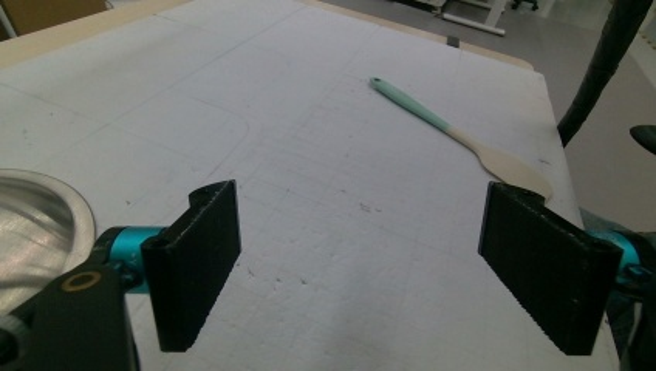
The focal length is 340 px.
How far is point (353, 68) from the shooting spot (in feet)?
1.31

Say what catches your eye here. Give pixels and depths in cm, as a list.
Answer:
- teal handle [424,110]: 33.8 cm

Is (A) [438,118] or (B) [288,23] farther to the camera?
(B) [288,23]

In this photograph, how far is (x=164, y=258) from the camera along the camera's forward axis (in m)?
0.06

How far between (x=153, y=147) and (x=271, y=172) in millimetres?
92

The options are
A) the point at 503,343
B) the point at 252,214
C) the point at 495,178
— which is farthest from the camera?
the point at 495,178

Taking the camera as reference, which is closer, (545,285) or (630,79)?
(545,285)

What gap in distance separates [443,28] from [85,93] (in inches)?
104.49

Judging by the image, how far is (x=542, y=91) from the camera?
0.43 meters

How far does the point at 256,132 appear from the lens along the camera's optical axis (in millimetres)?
286

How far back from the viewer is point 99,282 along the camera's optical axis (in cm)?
6.1

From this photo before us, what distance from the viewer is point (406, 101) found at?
346 mm

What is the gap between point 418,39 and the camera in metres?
0.50

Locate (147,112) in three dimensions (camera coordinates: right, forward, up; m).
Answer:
(-0.153, 0.283, 0.062)

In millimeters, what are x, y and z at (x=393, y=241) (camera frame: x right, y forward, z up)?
(43, 223, -38)

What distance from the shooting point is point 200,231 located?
76mm

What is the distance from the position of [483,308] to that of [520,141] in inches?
8.27

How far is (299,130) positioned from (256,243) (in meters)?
0.12
